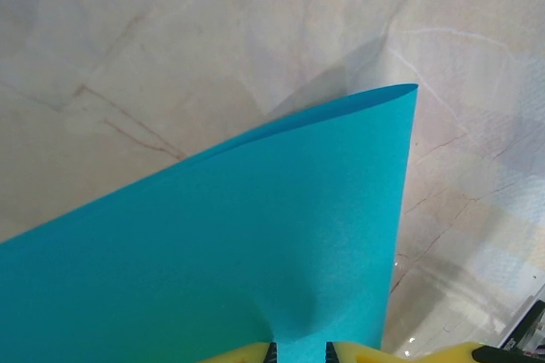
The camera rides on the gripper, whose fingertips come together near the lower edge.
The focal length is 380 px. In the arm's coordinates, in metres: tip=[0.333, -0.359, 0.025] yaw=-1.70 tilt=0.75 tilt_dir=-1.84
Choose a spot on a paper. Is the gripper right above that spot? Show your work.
Paper: pixel (261, 238)
Spot straight below the gripper: (290, 351)
Error right in the image ≈ -0.007 m
Error up in the image ≈ 0.038 m
Image right, in the arm's axes = (cos(yaw), sin(yaw)) = (cos(-1.70), sin(-1.70)) = (-0.129, -0.992)
Image up, in the arm's axes = (-sin(yaw), cos(yaw)) = (0.992, -0.129)
Move = error right · image right + error up · image up = -0.007 · (-0.129, -0.992) + 0.038 · (0.992, -0.129) = (0.039, 0.002) m
Target = tip + move = (0.333, -0.359) + (0.039, 0.002) = (0.372, -0.357) m
Distance to move = √(0.039² + 0.002²) = 0.039 m
Lined up (within 0.02 m)? 0.039 ≥ 0.02, so no
